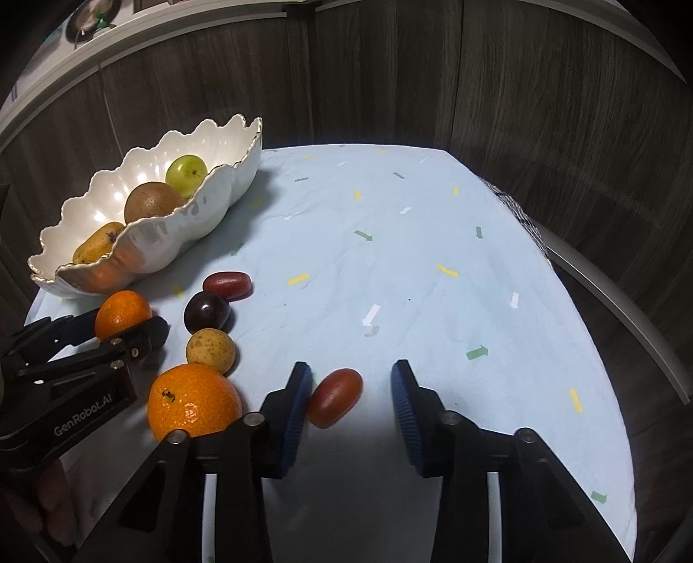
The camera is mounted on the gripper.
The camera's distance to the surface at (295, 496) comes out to 9.0 centimeters.
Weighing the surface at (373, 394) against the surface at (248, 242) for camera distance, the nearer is the surface at (373, 394).
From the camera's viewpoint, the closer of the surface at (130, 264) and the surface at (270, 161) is the surface at (130, 264).
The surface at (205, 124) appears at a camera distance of 25.8 centimeters.
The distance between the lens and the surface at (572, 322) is 13.2 centimeters.
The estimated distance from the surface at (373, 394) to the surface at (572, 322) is 14.1 centimeters.
